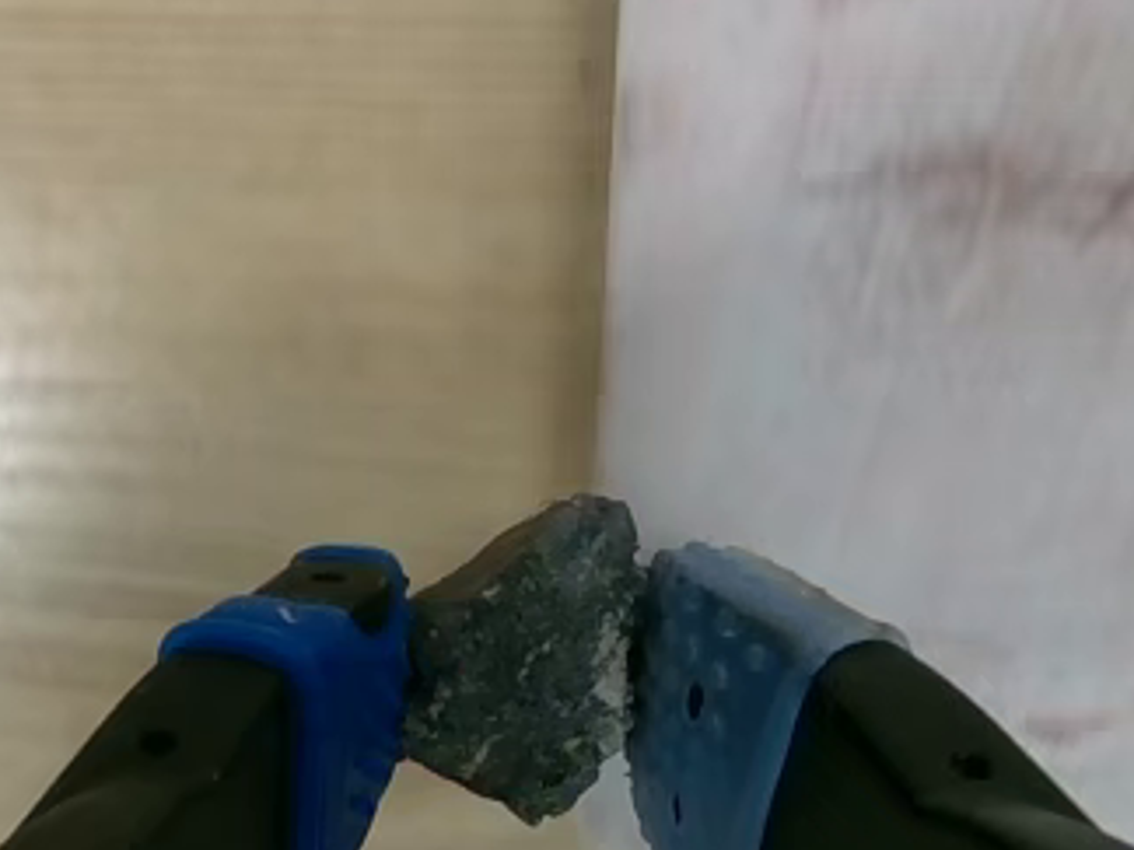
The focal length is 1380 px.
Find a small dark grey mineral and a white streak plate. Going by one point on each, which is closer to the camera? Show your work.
Small dark grey mineral: at (519, 662), depth ≈ 14.1 cm
White streak plate: at (1020, 320), depth ≈ 10.7 cm
Comparison: 10.7 < 14.1
Closer to the camera: white streak plate
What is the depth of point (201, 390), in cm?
13.8
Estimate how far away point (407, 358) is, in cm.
13.1
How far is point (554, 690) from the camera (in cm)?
14.2
